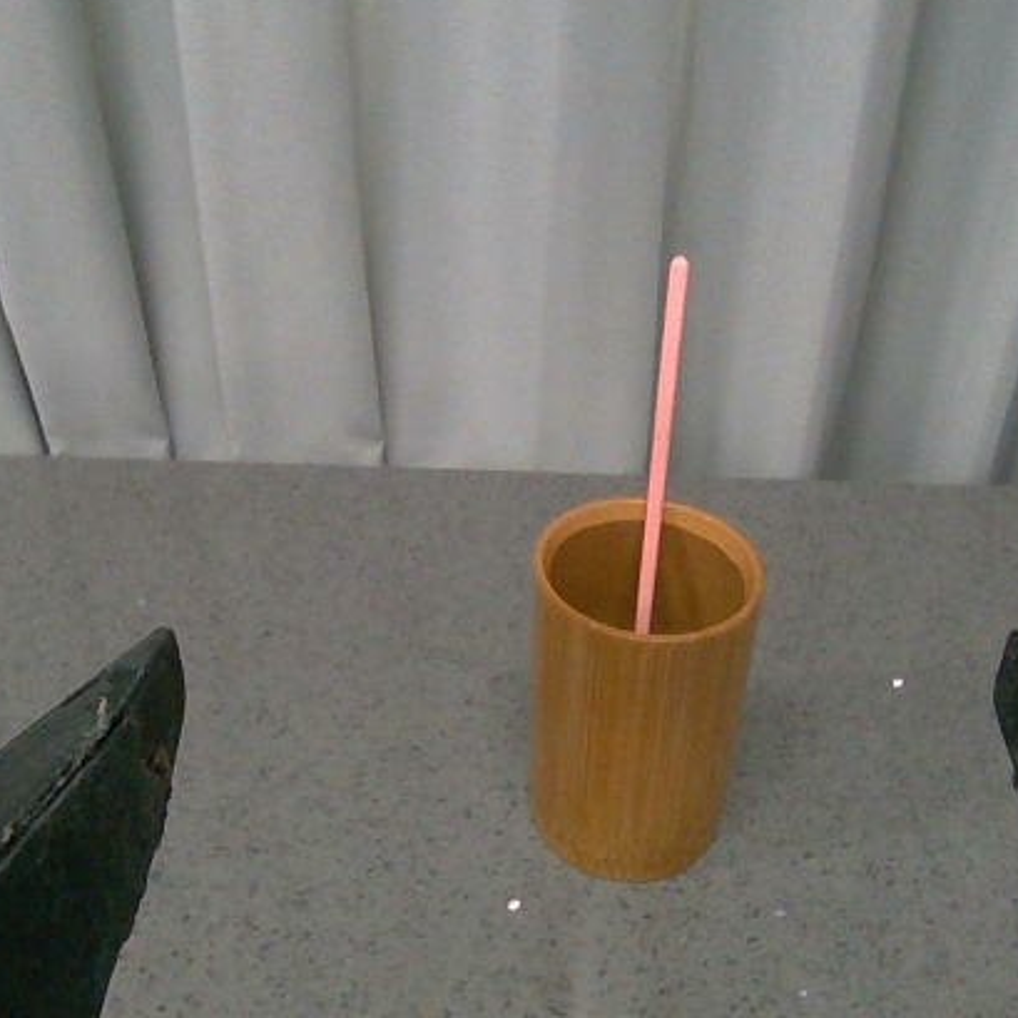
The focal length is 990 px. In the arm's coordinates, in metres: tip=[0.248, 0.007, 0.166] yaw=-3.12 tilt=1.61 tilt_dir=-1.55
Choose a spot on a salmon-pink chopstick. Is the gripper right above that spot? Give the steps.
Salmon-pink chopstick: at (678, 265)
Going straight down, the gripper lands: below the picture
Offset right in the picture ≈ 0.060 m
Offset up in the picture ≈ 0.288 m
Picture right, in the arm's axes = (cos(yaw), sin(yaw)) = (cos(-3.12), sin(-3.12)) = (-1.000, -0.022)
Picture up, in the arm's axes = (-sin(yaw), cos(yaw)) = (0.022, -1.000)
Move = offset right * picture right + offset up * picture up = 0.060 * (-1.000, -0.022) + 0.288 * (0.022, -1.000) = (-0.054, -0.289) m
New position = tip + move = (0.248, 0.007) + (-0.054, -0.289) = (0.194, -0.282) m
Distance to move = sqrt((-0.054)^2 + (-0.289)^2) = 0.294 m
Lined up (within 0.02 m)? 0.294 >= 0.02, so no
